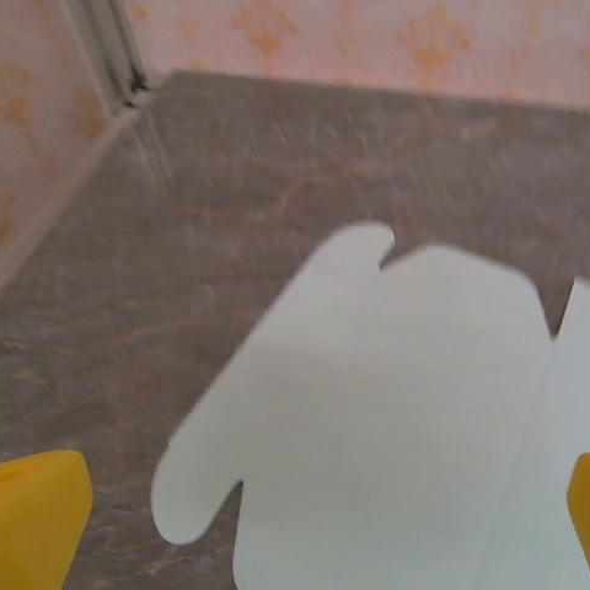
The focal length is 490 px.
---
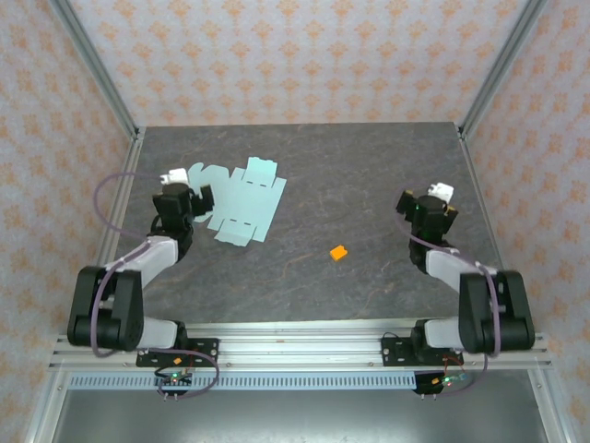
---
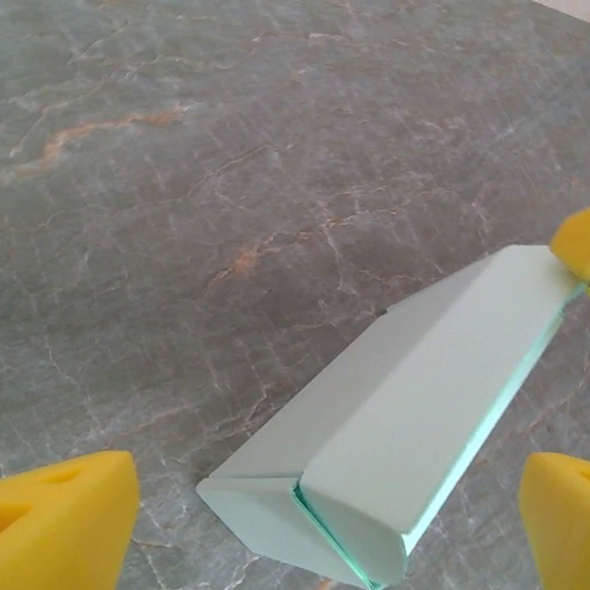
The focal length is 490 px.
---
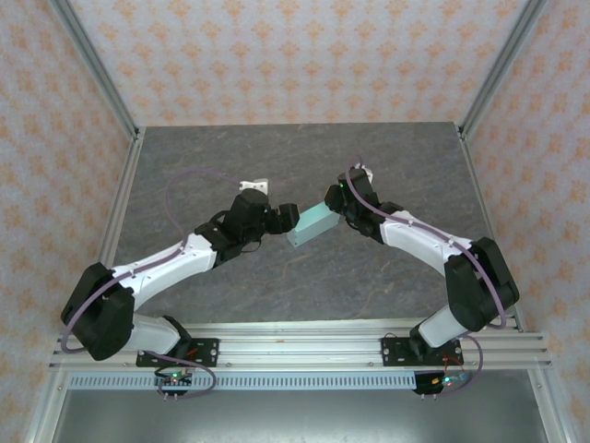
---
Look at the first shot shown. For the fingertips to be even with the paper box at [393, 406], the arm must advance 5 inches.
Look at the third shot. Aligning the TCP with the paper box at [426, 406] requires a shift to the right.
